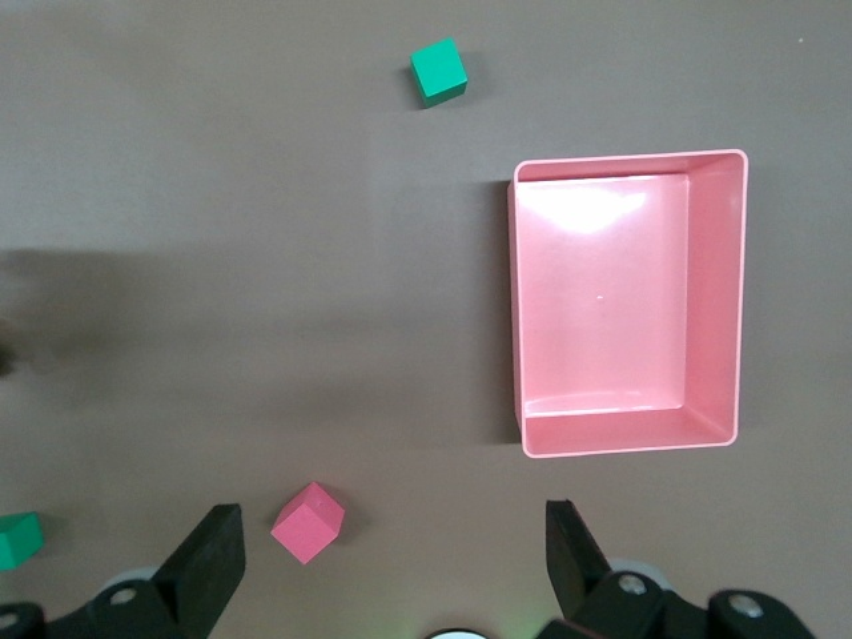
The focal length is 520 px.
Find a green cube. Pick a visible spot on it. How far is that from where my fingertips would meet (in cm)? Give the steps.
Where the fingertips would meet: pixel (395, 509), depth ≈ 16.4 cm
Green cube: pixel (439, 69), depth ≈ 55.5 cm
Forward = object depth − fingertip depth = 55.5 − 16.4 = 39.1 cm
Right of the fingertips ≈ 2.2 cm
Down from the fingertips ≈ -33.3 cm
Straight-line distance = √(forward² + right² + down²) = √(39.1² + 2.2² + (-33.3)²) = 51.4 cm
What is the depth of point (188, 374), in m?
0.656
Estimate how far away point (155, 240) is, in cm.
62.6
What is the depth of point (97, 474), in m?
0.678
